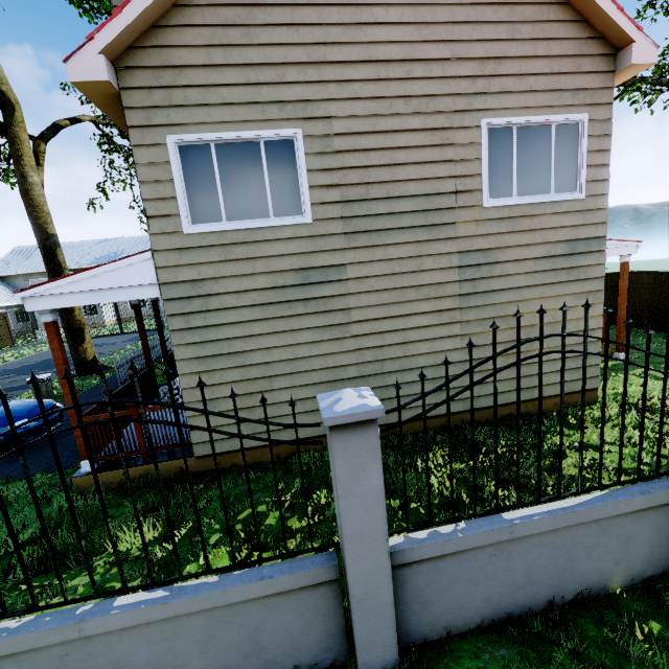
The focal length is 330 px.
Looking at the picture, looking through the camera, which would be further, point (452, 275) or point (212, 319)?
point (452, 275)

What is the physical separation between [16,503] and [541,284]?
1008cm

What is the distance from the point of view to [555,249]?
6.18 metres

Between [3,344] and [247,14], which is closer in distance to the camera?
[247,14]

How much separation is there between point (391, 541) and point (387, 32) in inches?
267

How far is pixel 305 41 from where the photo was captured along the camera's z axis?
497 centimetres

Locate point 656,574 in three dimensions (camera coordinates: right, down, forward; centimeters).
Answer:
(312, 232, 324)

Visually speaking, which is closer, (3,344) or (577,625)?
(577,625)

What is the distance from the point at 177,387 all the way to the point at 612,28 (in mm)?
12129

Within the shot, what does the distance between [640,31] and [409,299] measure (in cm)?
565

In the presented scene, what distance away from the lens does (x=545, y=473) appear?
15.8 feet

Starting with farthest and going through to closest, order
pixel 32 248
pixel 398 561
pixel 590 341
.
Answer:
pixel 32 248, pixel 590 341, pixel 398 561

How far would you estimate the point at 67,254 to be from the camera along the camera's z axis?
36.9m

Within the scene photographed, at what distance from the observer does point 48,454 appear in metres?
7.49

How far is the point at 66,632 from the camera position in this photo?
2402mm

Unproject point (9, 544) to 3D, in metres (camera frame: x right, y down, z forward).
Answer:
(-4.46, 2.88, 4.60)

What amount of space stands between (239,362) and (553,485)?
16.5ft

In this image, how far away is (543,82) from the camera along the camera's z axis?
561 centimetres

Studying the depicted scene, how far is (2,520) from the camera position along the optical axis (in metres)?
5.26

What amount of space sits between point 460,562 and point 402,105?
614 centimetres

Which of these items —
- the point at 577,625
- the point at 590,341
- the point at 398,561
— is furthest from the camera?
the point at 590,341

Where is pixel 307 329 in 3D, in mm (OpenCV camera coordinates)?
(-458, -81, 5750)

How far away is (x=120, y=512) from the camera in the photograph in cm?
512
